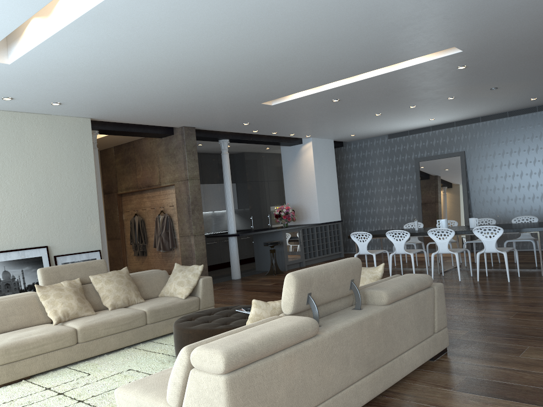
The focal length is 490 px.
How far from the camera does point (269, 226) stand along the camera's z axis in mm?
13679

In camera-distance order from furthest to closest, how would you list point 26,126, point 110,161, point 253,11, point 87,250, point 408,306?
point 110,161 → point 87,250 → point 26,126 → point 253,11 → point 408,306

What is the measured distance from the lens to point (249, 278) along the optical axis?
10.0m

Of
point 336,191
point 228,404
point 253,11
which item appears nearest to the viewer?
point 228,404

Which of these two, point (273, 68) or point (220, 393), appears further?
point (273, 68)

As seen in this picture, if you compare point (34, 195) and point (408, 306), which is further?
point (34, 195)

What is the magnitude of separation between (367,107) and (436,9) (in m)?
4.26

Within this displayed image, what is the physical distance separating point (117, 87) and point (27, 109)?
1.57 metres

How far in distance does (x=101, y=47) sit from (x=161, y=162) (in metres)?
4.76

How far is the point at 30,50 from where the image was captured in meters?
4.47

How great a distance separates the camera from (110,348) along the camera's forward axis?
16.4 feet

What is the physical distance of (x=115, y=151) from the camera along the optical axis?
10.3 m

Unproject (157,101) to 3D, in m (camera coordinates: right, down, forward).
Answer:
(-1.58, -1.42, 6.78)

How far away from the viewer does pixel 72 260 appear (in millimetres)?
7023

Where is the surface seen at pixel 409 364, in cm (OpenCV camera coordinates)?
(101, 118, 358)

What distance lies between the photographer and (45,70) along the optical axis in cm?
507

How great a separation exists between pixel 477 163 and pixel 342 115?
384 centimetres

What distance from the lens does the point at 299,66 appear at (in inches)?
226

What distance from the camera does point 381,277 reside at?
4.32 metres

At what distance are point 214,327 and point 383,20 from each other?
320 cm

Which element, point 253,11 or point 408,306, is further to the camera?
point 253,11

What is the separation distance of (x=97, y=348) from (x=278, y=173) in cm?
975

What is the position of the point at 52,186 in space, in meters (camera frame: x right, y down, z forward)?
(-3.11, -0.23, 6.92)
